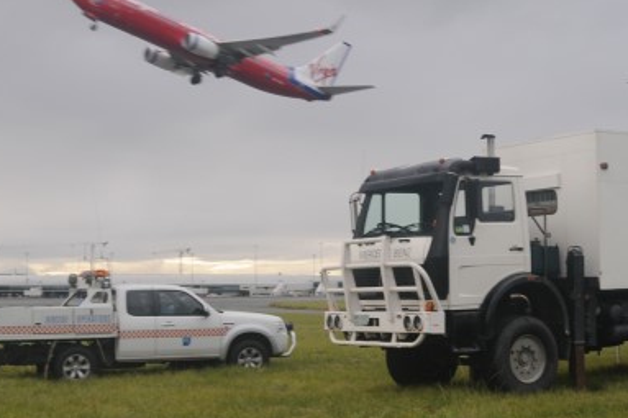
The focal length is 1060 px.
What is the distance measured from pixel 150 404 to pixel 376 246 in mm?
3716

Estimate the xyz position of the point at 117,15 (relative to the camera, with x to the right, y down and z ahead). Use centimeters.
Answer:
(-717, -711, 3945)

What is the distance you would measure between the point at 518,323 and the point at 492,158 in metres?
2.35

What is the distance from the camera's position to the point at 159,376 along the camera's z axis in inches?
738

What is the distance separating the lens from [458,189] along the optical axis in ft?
47.1

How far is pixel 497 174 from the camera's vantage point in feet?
48.2

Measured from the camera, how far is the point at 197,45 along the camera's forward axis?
4007 cm

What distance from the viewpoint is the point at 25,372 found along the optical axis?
2117cm

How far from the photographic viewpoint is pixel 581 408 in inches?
505

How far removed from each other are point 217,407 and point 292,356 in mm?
9267

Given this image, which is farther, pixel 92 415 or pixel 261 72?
pixel 261 72

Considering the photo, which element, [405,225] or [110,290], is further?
[110,290]

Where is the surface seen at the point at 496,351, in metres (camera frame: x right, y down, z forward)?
(2.50, 1.96, 14.41)

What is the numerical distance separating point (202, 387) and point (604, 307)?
625cm

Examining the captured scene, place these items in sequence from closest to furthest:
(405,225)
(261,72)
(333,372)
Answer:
1. (405,225)
2. (333,372)
3. (261,72)

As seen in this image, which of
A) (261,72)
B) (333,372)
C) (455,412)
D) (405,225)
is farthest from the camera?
(261,72)

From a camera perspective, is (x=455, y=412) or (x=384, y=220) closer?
(x=455, y=412)

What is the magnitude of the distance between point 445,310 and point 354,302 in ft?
5.44

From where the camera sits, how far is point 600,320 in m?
15.5

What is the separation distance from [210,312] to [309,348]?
22.1ft

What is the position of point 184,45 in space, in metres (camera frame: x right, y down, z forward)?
(-4.83, -6.17, 40.19)

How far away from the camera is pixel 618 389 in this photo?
15.1 m

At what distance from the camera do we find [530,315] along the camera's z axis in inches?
593
